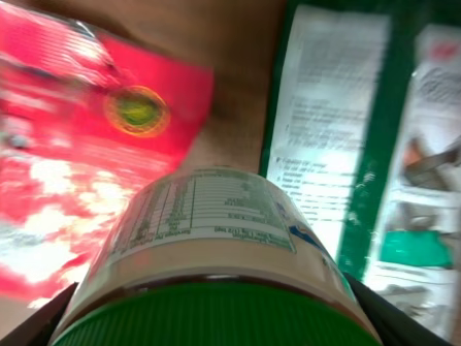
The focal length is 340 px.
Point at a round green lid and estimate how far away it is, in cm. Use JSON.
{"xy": [217, 326], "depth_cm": 4.8}
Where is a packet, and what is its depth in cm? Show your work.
Pixel: (101, 103)
Edge pixels: (0, 150), (182, 157)
Span in pixels = sqrt((182 - 0)^2 + (157 - 150)^2) = 182 px
Physical span ≈ 9.0 cm
Distance from the camera = focal length * physical span / span in pixels = 340 * 9.0 / 182 = 16.8 cm
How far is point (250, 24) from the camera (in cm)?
17.9
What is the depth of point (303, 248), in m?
0.07
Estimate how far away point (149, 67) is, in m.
0.17
